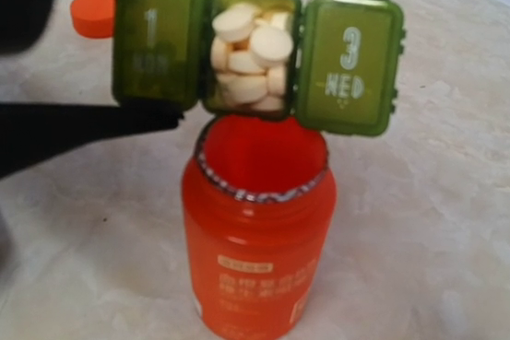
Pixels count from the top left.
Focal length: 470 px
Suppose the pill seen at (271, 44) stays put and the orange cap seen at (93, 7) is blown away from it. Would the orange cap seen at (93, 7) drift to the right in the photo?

No.

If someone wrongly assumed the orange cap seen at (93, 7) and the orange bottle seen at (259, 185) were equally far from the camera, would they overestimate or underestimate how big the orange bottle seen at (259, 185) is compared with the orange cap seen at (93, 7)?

Overestimate.

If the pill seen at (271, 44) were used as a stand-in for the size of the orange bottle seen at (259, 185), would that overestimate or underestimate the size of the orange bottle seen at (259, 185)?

Underestimate.

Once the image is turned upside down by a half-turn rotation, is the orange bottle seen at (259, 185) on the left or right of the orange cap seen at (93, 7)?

Left.

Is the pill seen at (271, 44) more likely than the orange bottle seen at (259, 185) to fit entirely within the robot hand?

Yes.

